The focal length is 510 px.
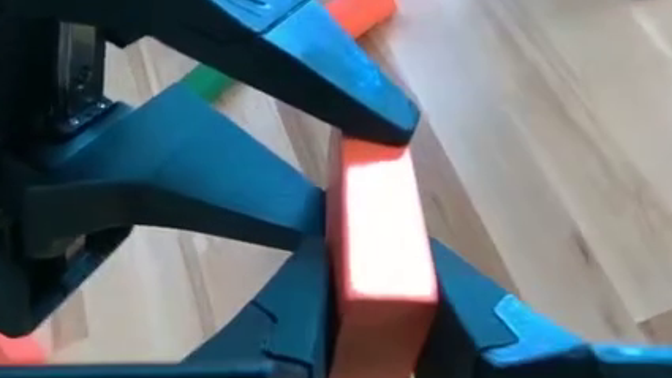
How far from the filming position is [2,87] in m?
0.11

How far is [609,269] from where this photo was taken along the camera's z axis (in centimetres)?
27.9

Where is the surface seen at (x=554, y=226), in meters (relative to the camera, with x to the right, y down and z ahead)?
(0.121, 0.021, 0.292)

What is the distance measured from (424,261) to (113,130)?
8.5 centimetres

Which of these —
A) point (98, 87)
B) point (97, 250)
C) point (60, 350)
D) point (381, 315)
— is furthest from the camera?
point (60, 350)

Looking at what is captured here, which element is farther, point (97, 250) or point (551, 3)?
point (551, 3)

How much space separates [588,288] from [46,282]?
10.13 inches

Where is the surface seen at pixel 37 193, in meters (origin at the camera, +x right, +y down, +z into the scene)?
(-0.069, 0.001, 0.115)

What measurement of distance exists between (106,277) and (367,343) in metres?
0.32

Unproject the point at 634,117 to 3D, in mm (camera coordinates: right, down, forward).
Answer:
(170, -41, 297)

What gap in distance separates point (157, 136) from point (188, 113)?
0.041 ft

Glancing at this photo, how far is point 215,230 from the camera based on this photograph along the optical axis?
0.12 meters

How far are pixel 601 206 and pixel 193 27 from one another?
263 millimetres

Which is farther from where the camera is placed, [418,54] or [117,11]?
[418,54]

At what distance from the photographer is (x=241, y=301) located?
0.33m

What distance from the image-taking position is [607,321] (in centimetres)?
27.3

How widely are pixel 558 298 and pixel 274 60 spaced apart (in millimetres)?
241

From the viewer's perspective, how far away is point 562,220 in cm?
29.2

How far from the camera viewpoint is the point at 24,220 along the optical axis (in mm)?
122

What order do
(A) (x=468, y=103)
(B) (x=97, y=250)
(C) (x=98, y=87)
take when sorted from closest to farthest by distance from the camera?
(C) (x=98, y=87) < (B) (x=97, y=250) < (A) (x=468, y=103)

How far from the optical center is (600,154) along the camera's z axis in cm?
29.6

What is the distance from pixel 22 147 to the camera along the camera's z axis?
0.12 meters

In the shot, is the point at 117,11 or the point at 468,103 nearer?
the point at 117,11
